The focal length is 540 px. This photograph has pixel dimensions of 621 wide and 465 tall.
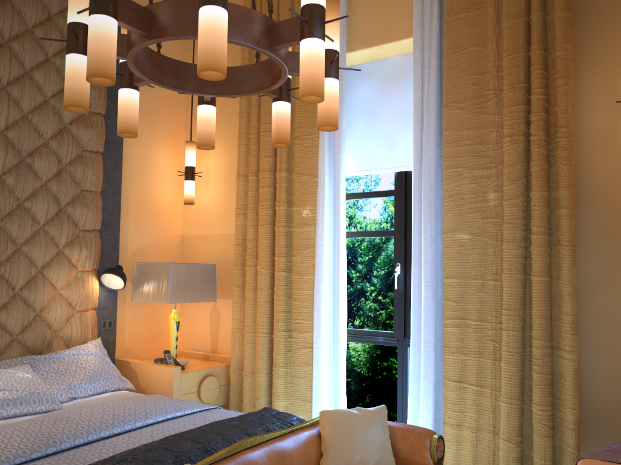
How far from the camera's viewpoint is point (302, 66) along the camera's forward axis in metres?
1.80

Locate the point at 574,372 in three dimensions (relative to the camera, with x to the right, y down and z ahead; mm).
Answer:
(1404, 683, 2857)

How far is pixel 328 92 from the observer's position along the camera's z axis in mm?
2152

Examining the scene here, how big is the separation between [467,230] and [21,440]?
2586mm

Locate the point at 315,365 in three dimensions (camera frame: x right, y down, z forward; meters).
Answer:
(0.04, 0.86, 3.78)

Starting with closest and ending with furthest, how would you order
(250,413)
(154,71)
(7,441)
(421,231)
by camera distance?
1. (154,71)
2. (7,441)
3. (250,413)
4. (421,231)

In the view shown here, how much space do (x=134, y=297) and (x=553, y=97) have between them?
3136 millimetres

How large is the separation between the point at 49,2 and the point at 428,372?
3.54 m

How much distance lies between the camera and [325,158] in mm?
3846

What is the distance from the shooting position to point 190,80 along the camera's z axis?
2352mm

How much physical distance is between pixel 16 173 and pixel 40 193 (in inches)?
7.8

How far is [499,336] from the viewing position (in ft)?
10.3

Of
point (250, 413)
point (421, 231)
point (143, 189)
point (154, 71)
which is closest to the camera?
point (154, 71)

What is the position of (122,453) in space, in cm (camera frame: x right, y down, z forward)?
(-77, 87, 221)

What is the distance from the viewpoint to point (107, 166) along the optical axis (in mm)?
4099

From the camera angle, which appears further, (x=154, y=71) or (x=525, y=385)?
(x=525, y=385)

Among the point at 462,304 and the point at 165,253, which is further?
the point at 165,253

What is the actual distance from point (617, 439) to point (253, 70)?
2.69m

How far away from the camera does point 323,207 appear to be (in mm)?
3822

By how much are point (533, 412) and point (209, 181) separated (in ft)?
10.1

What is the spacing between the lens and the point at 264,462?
2.27 m

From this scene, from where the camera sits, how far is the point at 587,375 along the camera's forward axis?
3001 millimetres

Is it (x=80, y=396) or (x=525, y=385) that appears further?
(x=80, y=396)
